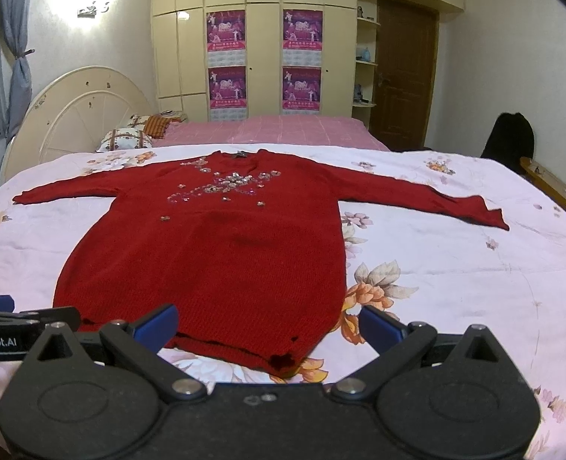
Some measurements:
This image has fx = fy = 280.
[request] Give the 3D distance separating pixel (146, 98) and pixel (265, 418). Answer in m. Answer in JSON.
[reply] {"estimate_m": 2.95}
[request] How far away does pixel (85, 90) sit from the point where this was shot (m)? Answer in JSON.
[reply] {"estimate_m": 1.34}
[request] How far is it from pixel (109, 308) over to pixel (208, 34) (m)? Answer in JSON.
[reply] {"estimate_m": 2.86}
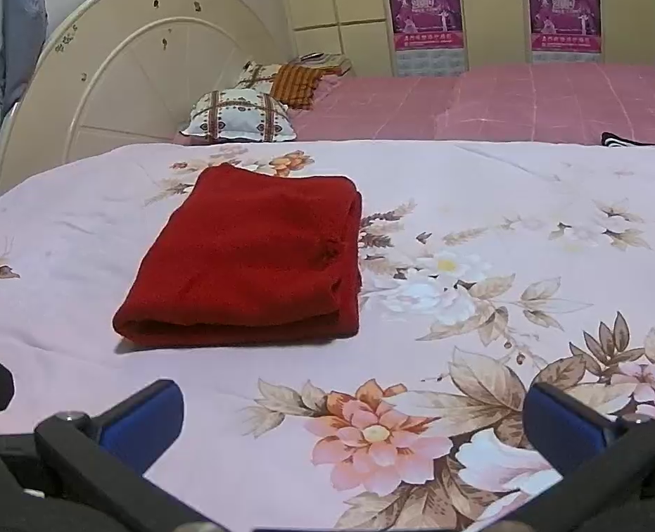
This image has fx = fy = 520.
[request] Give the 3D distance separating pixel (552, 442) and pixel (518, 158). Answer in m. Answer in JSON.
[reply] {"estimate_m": 0.61}
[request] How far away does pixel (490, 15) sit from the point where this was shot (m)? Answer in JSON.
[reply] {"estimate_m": 2.44}
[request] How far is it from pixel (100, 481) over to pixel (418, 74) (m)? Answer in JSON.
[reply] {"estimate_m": 2.95}
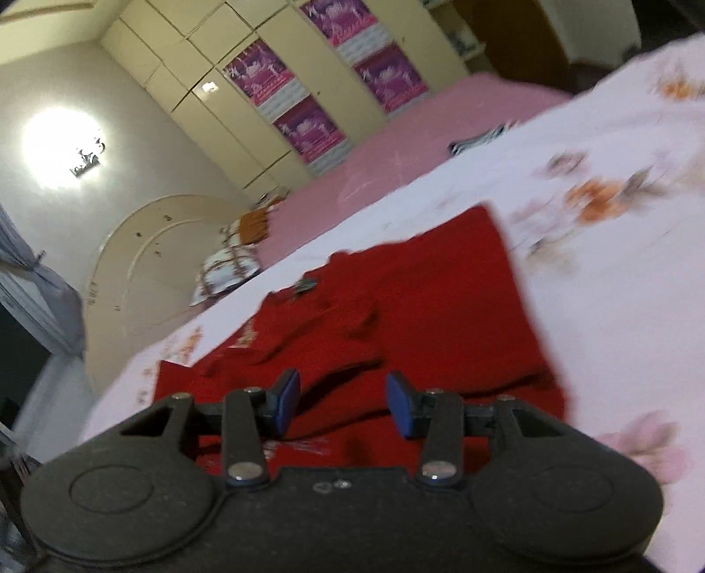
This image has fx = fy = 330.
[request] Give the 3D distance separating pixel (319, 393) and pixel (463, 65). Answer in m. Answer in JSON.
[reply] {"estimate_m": 2.59}
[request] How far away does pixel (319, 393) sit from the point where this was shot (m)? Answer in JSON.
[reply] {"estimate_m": 0.21}
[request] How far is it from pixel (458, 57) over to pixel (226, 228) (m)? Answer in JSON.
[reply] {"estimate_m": 2.12}
